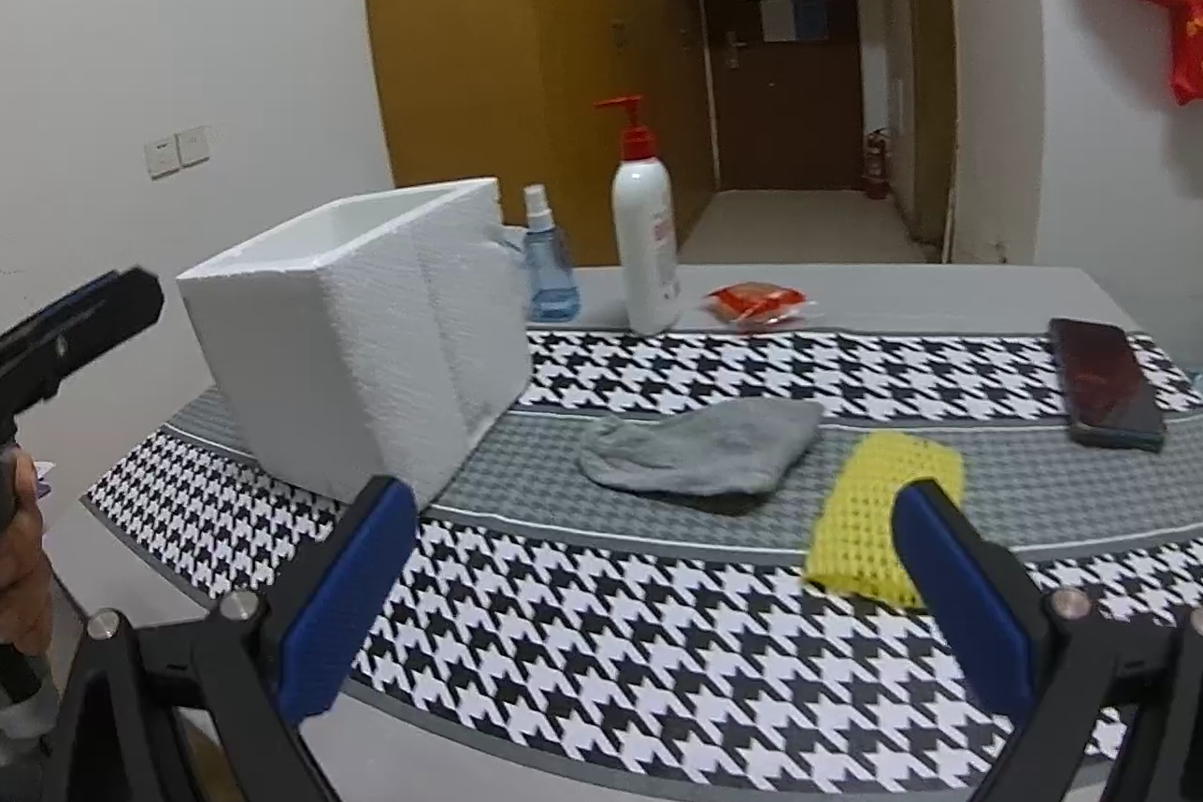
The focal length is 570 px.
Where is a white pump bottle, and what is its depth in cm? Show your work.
Pixel: (645, 233)
Endpoints: (627, 96), (658, 333)
Apparent span = √((658 − 627)² + (333 − 96)²) = 239 px
Physical span ≈ 19.9 cm
Distance = focal length × physical span ÷ apparent span = 570 × 19.9 ÷ 239 = 47.5 cm
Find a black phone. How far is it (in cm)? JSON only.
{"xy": [1106, 382], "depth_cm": 31.6}
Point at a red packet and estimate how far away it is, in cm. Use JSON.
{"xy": [757, 303], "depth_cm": 47.4}
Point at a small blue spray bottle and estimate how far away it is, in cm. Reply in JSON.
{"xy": [550, 270], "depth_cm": 53.0}
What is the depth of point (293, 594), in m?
0.067
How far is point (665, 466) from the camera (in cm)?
32.6
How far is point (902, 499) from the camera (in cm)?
10.3
